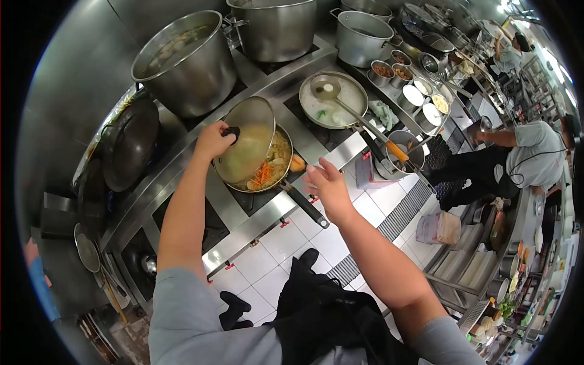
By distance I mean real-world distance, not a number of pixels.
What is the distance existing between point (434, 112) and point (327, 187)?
28.67 inches

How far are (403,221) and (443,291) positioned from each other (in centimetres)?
76.6

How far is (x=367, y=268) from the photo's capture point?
324mm

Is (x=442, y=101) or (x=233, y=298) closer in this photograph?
(x=442, y=101)

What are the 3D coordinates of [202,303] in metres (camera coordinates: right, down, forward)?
(-0.161, 0.200, 0.224)

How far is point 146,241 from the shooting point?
0.64 meters

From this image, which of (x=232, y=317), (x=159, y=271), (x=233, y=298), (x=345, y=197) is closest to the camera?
(x=159, y=271)

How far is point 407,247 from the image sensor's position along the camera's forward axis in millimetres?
1417

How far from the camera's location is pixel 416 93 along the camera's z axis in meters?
0.68

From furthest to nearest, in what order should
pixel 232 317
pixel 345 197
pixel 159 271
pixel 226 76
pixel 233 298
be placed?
pixel 233 298 > pixel 232 317 > pixel 226 76 > pixel 345 197 > pixel 159 271

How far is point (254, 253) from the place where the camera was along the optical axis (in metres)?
1.33

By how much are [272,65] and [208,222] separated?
72.9cm

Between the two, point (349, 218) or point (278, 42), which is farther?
point (278, 42)

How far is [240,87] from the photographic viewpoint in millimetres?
684

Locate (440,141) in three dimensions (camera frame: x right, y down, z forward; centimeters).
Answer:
(150.9, -42.6, 159.0)

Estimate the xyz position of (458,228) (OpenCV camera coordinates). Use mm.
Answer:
(1279, 396, 1086)

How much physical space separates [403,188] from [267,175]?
52.73 inches

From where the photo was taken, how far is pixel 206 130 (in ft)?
1.45

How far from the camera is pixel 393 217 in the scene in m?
1.47

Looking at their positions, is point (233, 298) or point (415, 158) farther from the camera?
point (233, 298)

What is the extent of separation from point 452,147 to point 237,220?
7.292 feet

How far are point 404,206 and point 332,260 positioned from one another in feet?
2.59

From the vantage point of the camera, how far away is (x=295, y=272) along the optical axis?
72.4 cm
